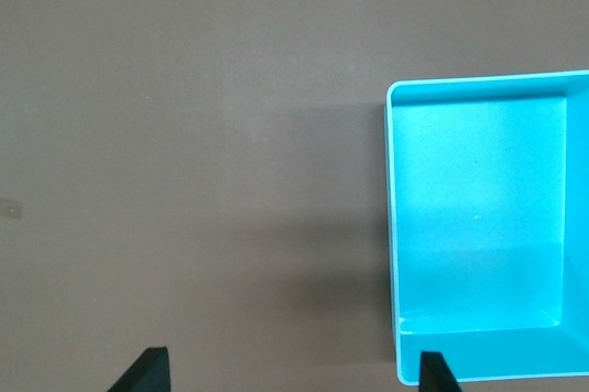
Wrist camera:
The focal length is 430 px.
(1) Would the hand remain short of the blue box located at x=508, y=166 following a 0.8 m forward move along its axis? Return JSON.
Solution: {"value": false}
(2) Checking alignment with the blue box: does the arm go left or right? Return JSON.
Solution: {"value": "right"}
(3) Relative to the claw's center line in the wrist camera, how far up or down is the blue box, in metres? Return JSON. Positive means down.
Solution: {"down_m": -0.067}
